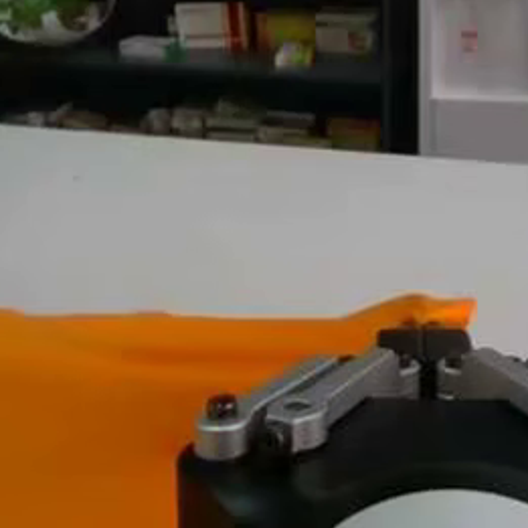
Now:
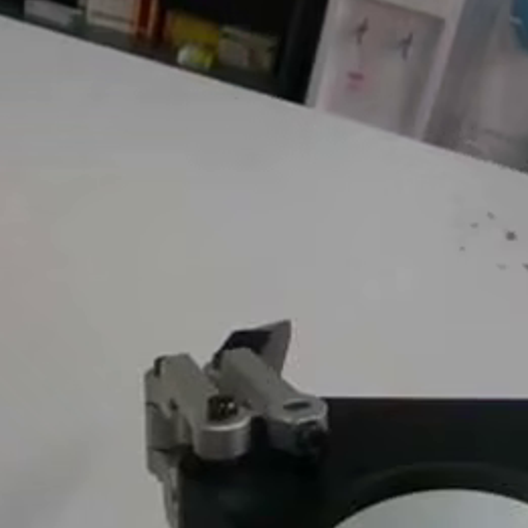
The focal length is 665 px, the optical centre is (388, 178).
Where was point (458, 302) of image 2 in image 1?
out of view
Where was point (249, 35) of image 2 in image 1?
[345, 16]
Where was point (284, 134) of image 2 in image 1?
[355, 220]
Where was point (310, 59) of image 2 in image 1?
[414, 32]
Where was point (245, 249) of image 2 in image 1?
out of view
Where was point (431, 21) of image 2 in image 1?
out of view
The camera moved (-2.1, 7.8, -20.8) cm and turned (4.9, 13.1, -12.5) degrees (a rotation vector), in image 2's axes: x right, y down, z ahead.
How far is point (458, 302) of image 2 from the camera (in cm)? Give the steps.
Match in image 1: out of view, so can't triangulate
Estimated depth ~ 40.3 cm
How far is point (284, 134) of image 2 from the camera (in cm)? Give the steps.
Match in image 1: (355, 220)
Lens distortion: small
With the camera's turn undone = (355, 220) rotated by (-4.9, -13.1, 12.5) degrees = (183, 254)
Parallax in y = 254 - 134 = 120 px
Pixels from centre = 254 - 178 = 76 px
Depth = (focal length * move down - pixels from centre * move ahead) / parallax = (665 * 7.8 - 76 * (-20.8)) / 120 = (5187 - (-1580.8)) / 120 = 6767.8 / 120 = 56.4 cm
